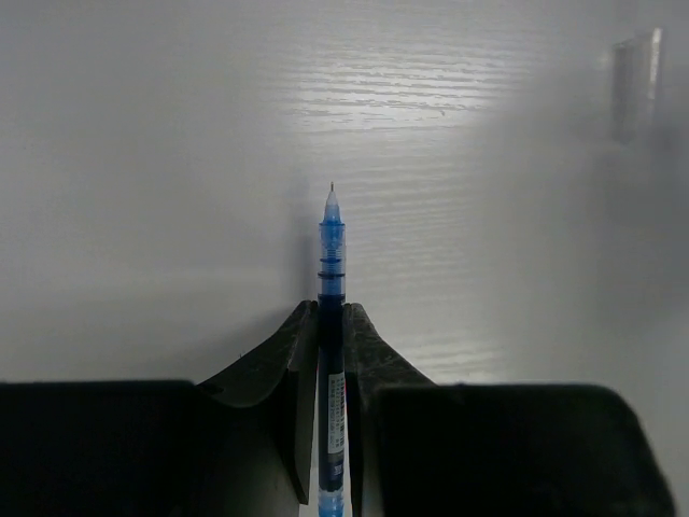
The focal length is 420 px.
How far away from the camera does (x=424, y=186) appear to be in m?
0.175

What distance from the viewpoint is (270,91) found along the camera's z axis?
0.160m

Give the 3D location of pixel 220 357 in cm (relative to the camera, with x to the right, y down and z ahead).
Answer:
(-5.0, 3.6, 16.6)

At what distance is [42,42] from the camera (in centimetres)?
14.4

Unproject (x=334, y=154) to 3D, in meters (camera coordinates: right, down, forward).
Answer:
(-0.005, -0.044, 0.167)

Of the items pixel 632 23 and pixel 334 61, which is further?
pixel 632 23

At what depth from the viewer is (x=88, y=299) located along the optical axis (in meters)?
0.155

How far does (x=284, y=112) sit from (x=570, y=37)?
0.421 ft

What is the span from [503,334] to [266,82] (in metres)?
0.145

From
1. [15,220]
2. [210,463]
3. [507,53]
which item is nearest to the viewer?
[210,463]

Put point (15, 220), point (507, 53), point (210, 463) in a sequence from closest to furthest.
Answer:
point (210, 463) < point (15, 220) < point (507, 53)

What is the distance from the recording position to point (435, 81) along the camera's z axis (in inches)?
6.75

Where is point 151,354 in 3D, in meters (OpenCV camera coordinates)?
(-0.076, 0.035, 0.161)

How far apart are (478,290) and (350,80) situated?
10.2 cm

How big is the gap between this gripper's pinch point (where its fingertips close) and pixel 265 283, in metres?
0.033

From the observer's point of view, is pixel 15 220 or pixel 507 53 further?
pixel 507 53

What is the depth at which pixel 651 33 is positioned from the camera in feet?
0.615

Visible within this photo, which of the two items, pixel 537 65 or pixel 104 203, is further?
pixel 537 65

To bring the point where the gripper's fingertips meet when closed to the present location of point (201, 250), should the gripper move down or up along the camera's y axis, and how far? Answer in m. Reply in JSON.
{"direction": "up", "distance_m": 0.022}

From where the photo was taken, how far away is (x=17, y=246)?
14.9 cm

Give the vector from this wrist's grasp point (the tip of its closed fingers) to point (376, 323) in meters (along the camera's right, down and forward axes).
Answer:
(0.018, 0.008, 0.027)

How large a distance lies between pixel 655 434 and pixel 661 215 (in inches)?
4.31

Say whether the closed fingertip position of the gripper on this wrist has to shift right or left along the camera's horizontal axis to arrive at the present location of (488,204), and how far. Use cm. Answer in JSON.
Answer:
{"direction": "right", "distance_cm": 6.6}

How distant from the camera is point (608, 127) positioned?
0.617 feet

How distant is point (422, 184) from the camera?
0.175 m

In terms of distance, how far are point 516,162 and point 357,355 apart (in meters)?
0.130

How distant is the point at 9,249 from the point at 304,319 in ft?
0.372
